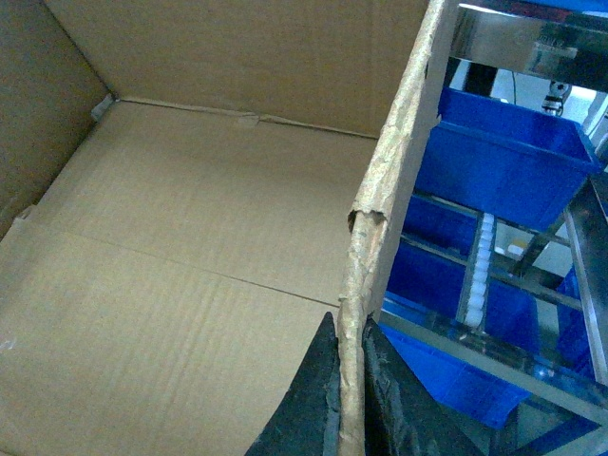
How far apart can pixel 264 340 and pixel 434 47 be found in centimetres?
19.9

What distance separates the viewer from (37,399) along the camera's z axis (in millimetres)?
250

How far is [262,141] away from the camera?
33.1cm

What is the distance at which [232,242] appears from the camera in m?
0.291

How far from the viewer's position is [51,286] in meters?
0.288

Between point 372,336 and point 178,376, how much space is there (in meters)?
0.204

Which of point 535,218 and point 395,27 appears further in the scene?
point 535,218

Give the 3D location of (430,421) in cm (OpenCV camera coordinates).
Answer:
(2.0, 3.1, 6.3)

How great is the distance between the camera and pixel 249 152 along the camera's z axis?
32.8 cm

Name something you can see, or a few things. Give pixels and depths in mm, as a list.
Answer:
- white roller track [475,275]: 701 mm
- box [171,284]: 279 mm

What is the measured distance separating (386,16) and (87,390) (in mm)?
303

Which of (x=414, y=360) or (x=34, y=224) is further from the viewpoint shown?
(x=414, y=360)

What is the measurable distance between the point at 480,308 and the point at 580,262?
340 millimetres

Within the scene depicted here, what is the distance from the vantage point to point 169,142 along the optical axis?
34.4cm

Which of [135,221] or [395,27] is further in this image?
[135,221]

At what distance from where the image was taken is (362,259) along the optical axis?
0.283ft

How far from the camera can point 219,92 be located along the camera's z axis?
0.323 meters

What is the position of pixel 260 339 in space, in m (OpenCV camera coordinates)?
(-0.033, 0.071, 0.255)
